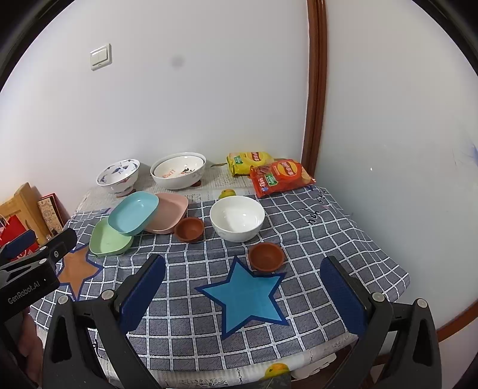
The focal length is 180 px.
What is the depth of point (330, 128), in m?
0.614
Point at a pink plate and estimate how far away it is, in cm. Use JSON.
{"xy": [171, 209], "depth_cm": 49.4}
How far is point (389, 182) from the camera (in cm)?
39.5
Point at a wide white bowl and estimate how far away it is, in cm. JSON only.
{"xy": [123, 171], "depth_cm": 61.5}
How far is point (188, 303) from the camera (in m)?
0.293
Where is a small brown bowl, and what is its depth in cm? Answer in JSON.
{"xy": [190, 229], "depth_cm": 43.5}
